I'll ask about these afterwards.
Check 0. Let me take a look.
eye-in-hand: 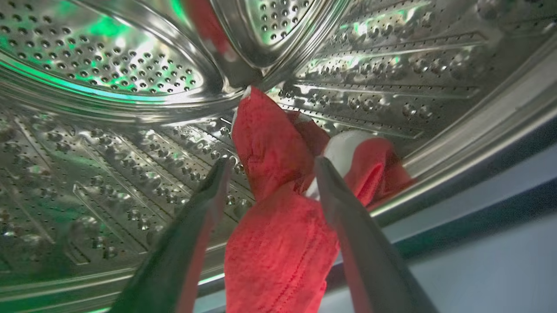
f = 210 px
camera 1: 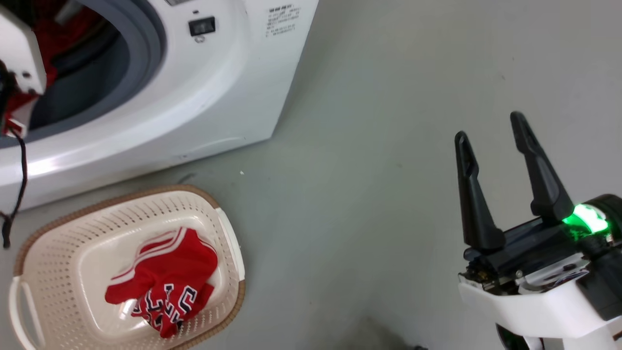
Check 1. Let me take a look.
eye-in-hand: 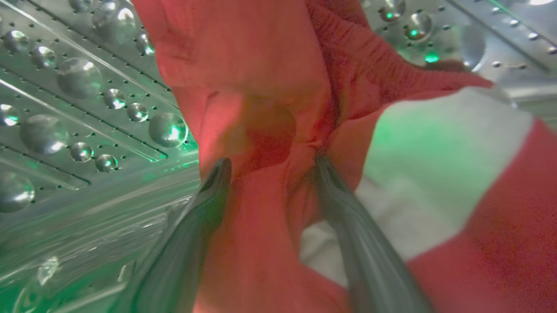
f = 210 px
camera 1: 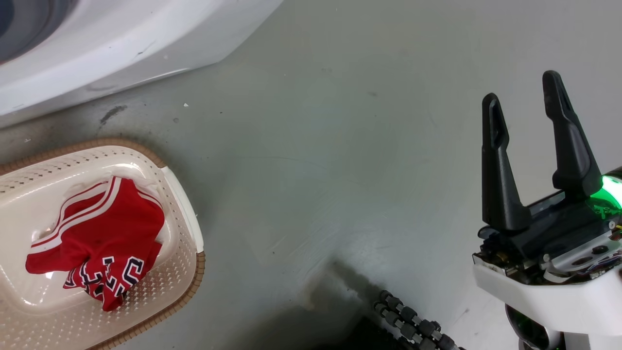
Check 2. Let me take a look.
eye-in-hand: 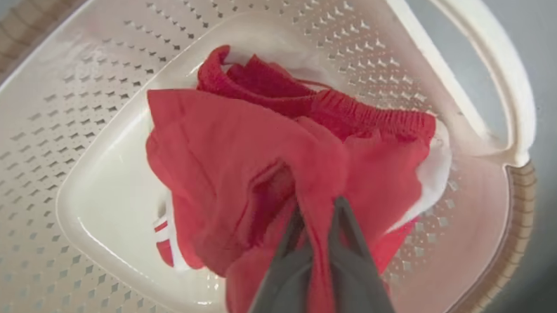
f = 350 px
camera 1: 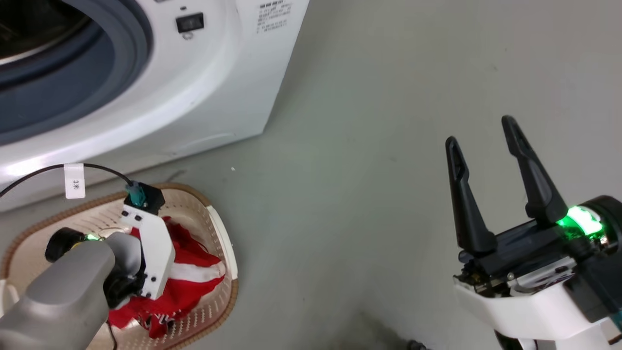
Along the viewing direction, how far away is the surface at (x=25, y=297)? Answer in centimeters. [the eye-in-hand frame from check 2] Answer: 22.8 cm
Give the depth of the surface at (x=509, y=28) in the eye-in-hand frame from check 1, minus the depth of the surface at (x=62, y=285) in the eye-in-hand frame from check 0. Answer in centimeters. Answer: 5.3 cm
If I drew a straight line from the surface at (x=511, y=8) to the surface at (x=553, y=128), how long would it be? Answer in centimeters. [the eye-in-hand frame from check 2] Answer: 13.6 cm
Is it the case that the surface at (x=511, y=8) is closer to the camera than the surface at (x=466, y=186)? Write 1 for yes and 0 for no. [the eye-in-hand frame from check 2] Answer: 0
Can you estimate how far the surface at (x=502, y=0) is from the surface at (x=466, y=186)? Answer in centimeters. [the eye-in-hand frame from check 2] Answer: 19.7 cm
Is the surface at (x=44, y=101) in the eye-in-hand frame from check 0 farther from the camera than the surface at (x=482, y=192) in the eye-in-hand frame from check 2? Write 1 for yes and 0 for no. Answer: 1
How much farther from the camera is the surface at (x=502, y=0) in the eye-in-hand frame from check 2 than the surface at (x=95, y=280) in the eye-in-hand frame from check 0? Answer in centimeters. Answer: 14.7 cm
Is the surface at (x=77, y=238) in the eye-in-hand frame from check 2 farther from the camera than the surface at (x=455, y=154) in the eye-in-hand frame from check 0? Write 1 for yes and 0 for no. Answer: 1
